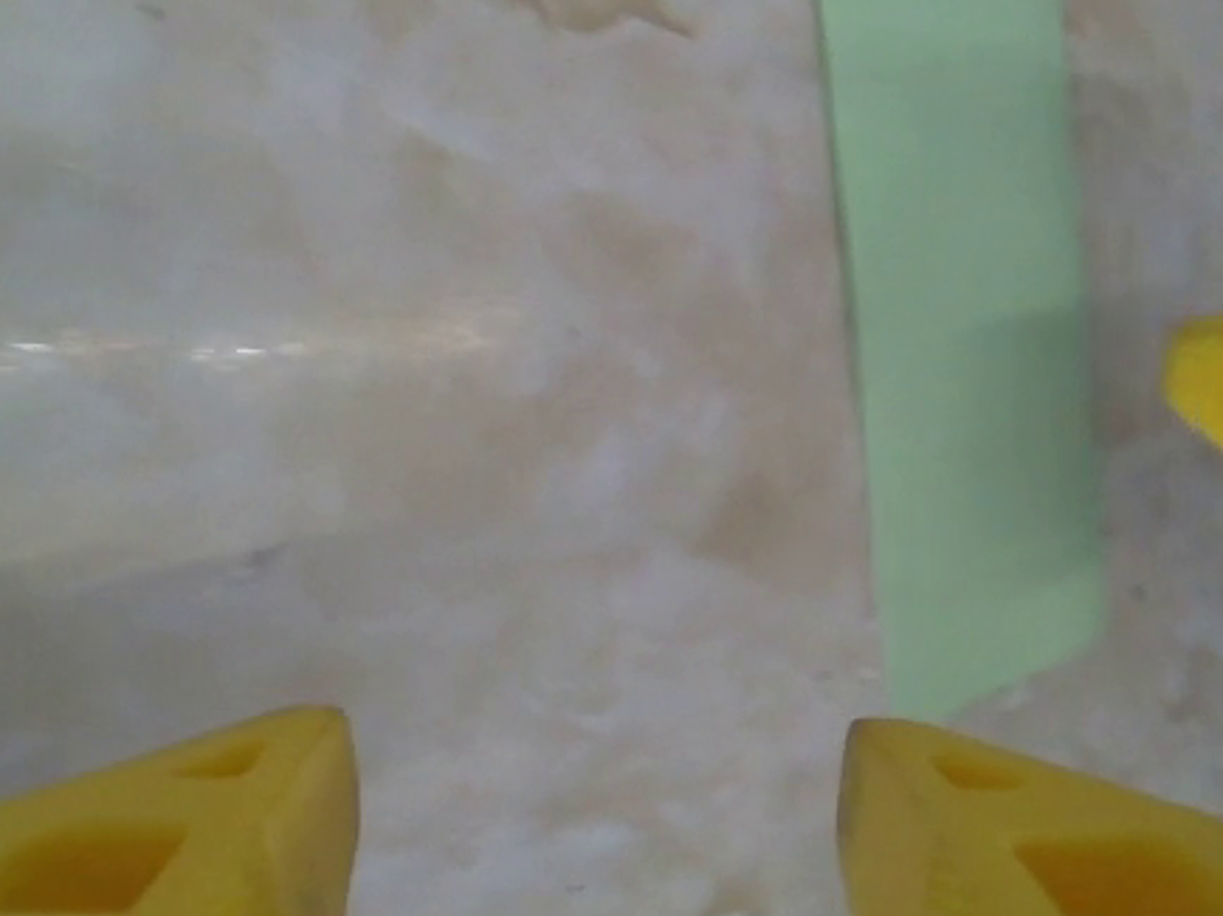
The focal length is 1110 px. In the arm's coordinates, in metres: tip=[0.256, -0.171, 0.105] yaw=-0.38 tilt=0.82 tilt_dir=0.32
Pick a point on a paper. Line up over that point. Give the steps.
Paper: pixel (962, 300)
Where the gripper would land: (205, 611)
Gap right in the picture ≈ 0.190 m
Gap up in the picture ≈ 0.059 m
Picture right, in the arm's axes = (cos(yaw), sin(yaw)) = (cos(-0.38), sin(-0.38)) = (0.929, -0.371)
Picture up, in the arm's axes = (-sin(yaw), cos(yaw)) = (0.371, 0.929)
Move = gap right · picture right + gap up · picture up = 0.190 · (0.929, -0.371) + 0.059 · (0.371, 0.929) = (0.198, -0.016) m
New position = tip + move = (0.256, -0.171) + (0.198, -0.016) = (0.454, -0.187) m
Length of the move = √(0.198² + (-0.016)²) = 0.199 m
Already lined up (within 0.02 m)? 0.199 ≥ 0.02, so no
